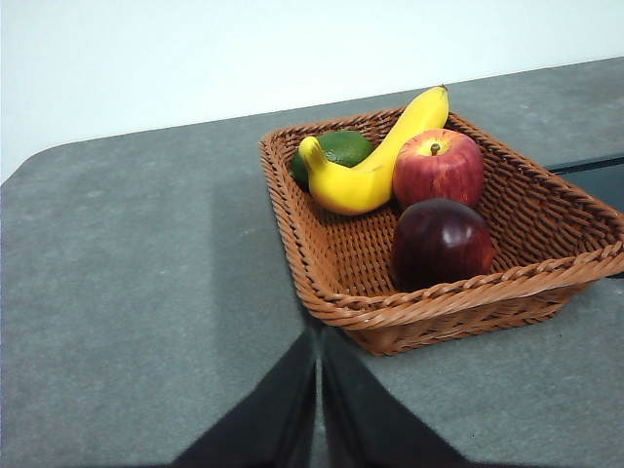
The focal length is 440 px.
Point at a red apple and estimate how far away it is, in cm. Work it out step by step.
Location: (438, 166)
Opposite edges: (394, 169), (483, 167)
Apparent span = sqrt((483 - 394)**2 + (169 - 167)**2) = 89 px
True span ~ 6.6 cm
Depth = focal length * true span / apparent span = 440 * 6.6 / 89 = 32.6 cm
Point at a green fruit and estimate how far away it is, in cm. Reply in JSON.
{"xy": [342, 149], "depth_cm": 40.6}
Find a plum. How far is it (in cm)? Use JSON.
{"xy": [442, 245], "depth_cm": 26.1}
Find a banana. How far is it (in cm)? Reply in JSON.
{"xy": [374, 161], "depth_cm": 38.4}
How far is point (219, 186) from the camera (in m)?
0.496
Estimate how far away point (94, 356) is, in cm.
29.2
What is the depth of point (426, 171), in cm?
32.6
